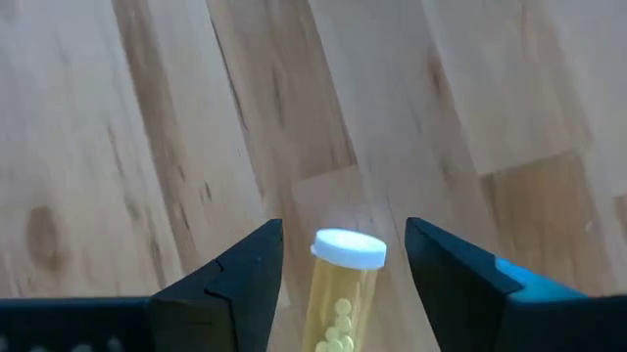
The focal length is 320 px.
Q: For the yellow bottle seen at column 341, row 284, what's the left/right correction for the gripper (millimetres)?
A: 2 mm left
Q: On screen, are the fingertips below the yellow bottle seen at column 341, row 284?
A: no
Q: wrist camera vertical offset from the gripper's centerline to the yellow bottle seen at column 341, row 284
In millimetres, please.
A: 28 mm down
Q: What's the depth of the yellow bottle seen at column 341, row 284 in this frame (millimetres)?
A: 124 mm
